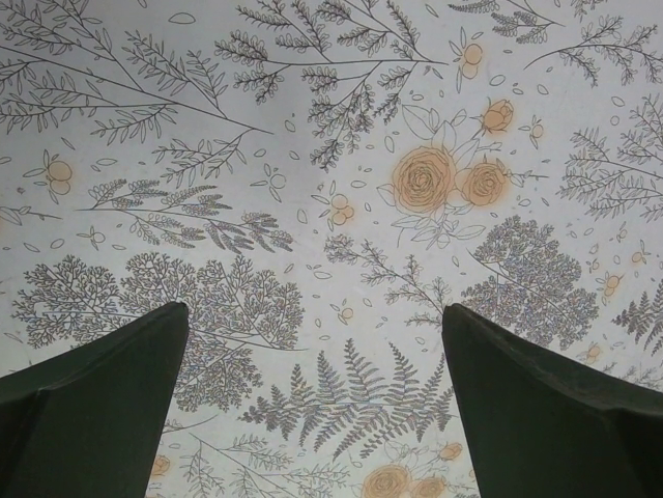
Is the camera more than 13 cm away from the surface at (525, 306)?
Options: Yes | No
Yes
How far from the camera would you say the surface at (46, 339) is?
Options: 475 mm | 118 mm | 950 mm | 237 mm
237 mm
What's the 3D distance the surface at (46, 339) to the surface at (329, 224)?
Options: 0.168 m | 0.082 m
0.168 m
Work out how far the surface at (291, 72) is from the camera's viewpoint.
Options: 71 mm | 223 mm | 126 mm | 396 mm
223 mm
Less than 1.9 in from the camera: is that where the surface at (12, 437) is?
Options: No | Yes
No
